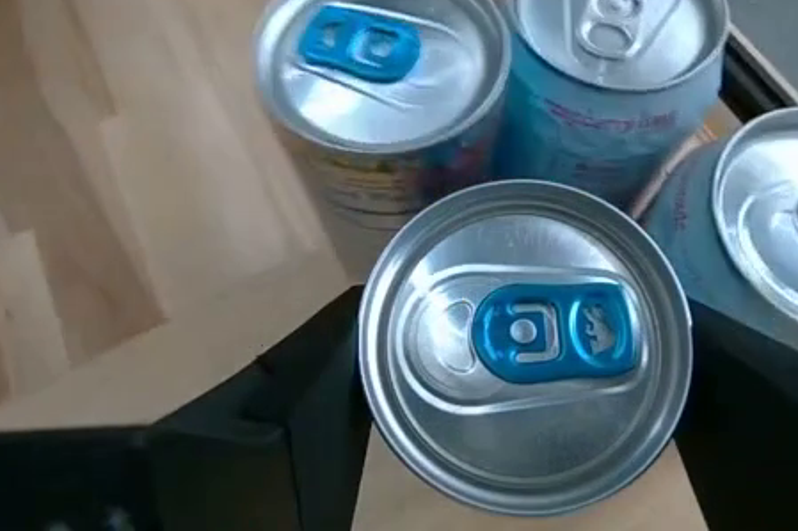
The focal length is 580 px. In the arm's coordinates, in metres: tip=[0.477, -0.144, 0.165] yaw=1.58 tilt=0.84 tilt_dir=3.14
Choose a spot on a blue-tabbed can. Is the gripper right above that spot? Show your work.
Blue-tabbed can: at (526, 343)
Where the gripper would land: (529, 308)
Offset right in the image: about -0.002 m
Offset up in the image: about -0.011 m
Image right, in the arm's axes = (cos(yaw), sin(yaw)) = (cos(1.58), sin(1.58)) = (-0.009, 1.000)
Image up, in the arm's axes = (-sin(yaw), cos(yaw)) = (-1.000, -0.009)
Move = offset right * image right + offset up * image up = -0.002 * (-0.009, 1.000) + (-0.011) * (-1.000, -0.009) = (0.011, -0.002) m
New position = tip + move = (0.477, -0.144) + (0.011, -0.002) = (0.488, -0.146) m
Distance to move = sqrt(0.011^2 + (-0.002)^2) = 0.011 m
Lined up (within 0.02 m)? 0.011 < 0.02, so yes
